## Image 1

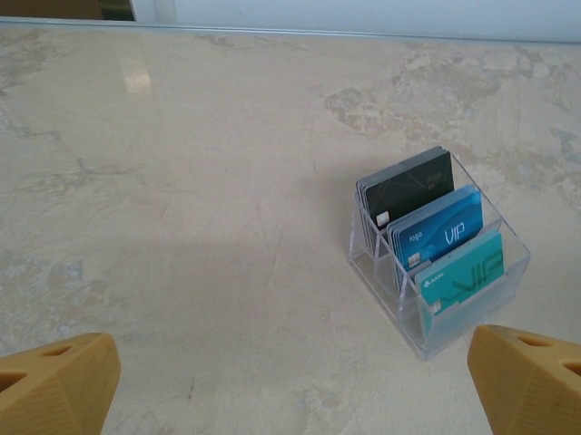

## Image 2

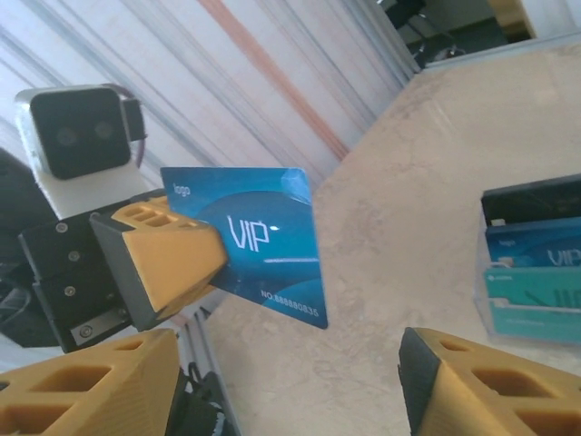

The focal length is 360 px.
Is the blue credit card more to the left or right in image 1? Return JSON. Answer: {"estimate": "right"}
